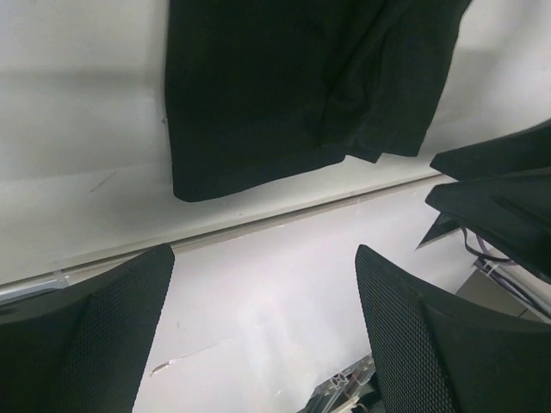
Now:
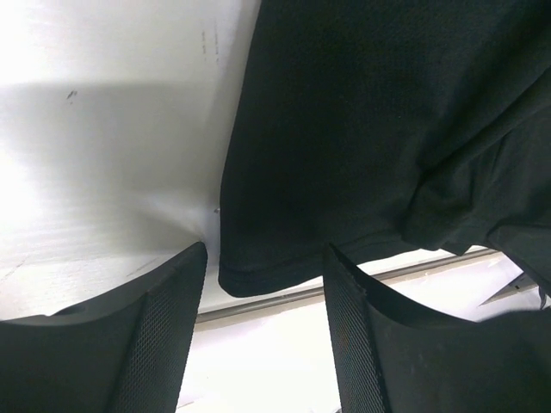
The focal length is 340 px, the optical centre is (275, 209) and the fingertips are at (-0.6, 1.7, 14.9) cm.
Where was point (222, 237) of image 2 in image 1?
[172, 151]
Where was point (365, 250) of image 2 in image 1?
[292, 163]
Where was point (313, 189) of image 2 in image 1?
[242, 97]
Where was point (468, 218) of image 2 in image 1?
[370, 125]
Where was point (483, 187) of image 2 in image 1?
[374, 93]
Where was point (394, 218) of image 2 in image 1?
[312, 130]
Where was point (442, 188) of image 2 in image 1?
[344, 97]
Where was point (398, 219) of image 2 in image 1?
[315, 133]
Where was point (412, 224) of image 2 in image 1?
[327, 136]
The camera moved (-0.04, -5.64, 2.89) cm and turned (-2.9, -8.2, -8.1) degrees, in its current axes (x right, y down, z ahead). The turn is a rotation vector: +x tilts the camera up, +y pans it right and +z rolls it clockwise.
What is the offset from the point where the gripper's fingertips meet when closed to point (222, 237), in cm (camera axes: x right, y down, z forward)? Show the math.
Same point in image 1: (172, 151)
Lens distortion: small
Without the rotation = (172, 151) rotated by (2.9, 8.2, 8.1) degrees = (232, 125)
Shift in y = 125 - 237 = -112 px
Pixels from centre = 125 - 209 = -84 px
Depth = (focal length × move down - pixels from centre × move ahead) / shift = (340 × (-5.64) - (-84) × 2.89) / (-112) = (-1917.6 - (-242.76)) / (-112) = -1674.84 / (-112) = 15.0 cm
Right of the camera = (x - centre x) × depth / focal length = (222 - 275) × 15.0 / 340 = -2.3 cm
Down from the camera = (y - centre y) × depth / focal length = (237 - 209) × 15.0 / 340 = 1.2 cm
Offset = (right, down, depth) - fingertips = (-2.3, 1.2, 15.0) - (-0.6, 1.7, 14.9) = (-1.7, -0.5, 0.1) cm
Between the fingers? yes
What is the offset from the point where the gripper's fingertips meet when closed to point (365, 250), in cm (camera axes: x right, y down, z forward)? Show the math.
Same point in image 1: (292, 163)
Lens distortion: small
Without the rotation = (292, 163) rotated by (2.9, 8.2, 8.1) degrees = (349, 151)
Shift in y = 151 - 250 = -99 px
Pixels from centre = 151 - 209 = -58 px
Depth = (focal length × move down - pixels from centre × move ahead) / shift = (340 × (-5.64) - (-58) × 2.89) / (-99) = (-1917.6 - (-167.62)) / (-99) = -1749.98 / (-99) = 17.7 cm
Right of the camera = (x - centre x) × depth / focal length = (365 - 275) × 17.7 / 340 = 4.7 cm
Down from the camera = (y - centre y) × depth / focal length = (250 - 209) × 17.7 / 340 = 2.1 cm
Offset = (right, down, depth) - fingertips = (4.7, 2.1, 17.7) - (-0.6, 1.7, 14.9) = (5.3, 0.4, 2.8) cm
Between the fingers? no
